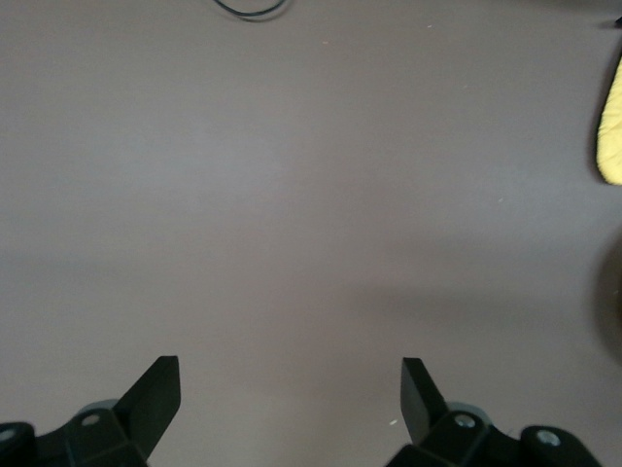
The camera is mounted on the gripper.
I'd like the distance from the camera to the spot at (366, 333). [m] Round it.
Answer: Estimated at 0.60 m.
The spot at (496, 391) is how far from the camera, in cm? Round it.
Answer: Maybe 60 cm.
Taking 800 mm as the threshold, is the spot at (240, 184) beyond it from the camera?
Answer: no
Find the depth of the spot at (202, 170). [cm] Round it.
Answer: The depth is 59 cm.
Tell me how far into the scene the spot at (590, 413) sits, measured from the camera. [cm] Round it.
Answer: 60 cm from the camera.
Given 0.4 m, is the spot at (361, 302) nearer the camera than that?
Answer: no
